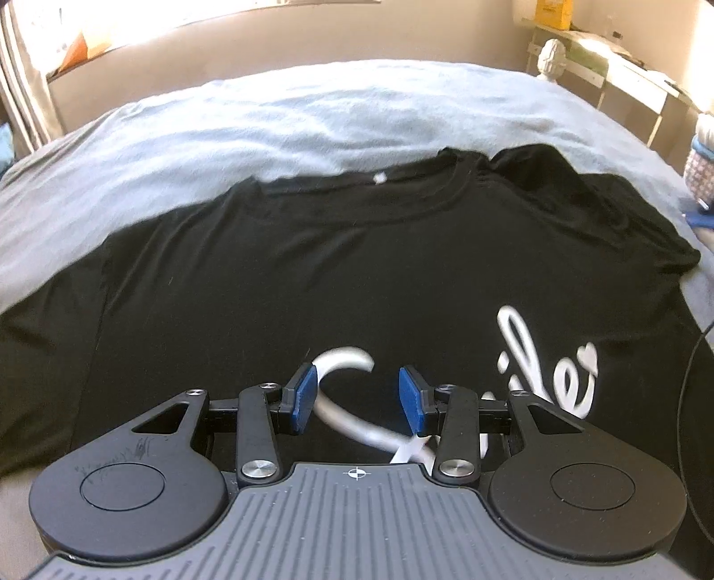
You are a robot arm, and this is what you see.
greater camera distance (the spot at pixel (x=409, y=325), the blue-grey bed near (x=277, y=112)): the blue-grey bed near (x=277, y=112)
greater camera distance (the spot at pixel (x=462, y=224), the spot at pixel (x=113, y=116)): the spot at pixel (x=113, y=116)
greater camera distance (the spot at pixel (x=176, y=38), the spot at pixel (x=427, y=286)): the spot at pixel (x=176, y=38)
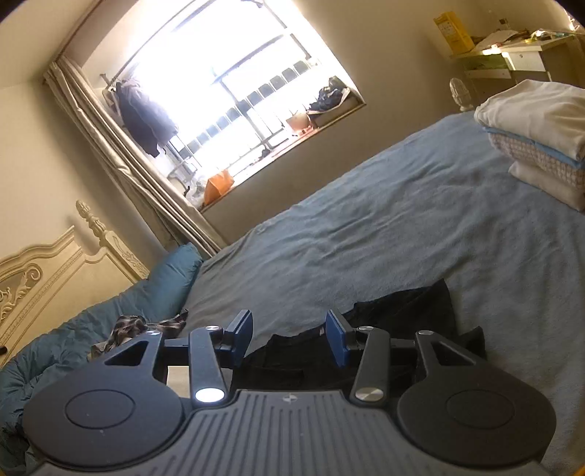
greater camera distance (the spot at pixel (x=402, y=143), the bed near (x=366, y=227)): the spot at pixel (x=402, y=143)
greater camera distance (the spot at pixel (x=125, y=89), the spot at pixel (x=299, y=207)): the spot at pixel (x=125, y=89)
greater camera distance (the spot at pixel (x=208, y=179), the spot at pixel (x=408, y=31)): the spot at pixel (x=208, y=179)
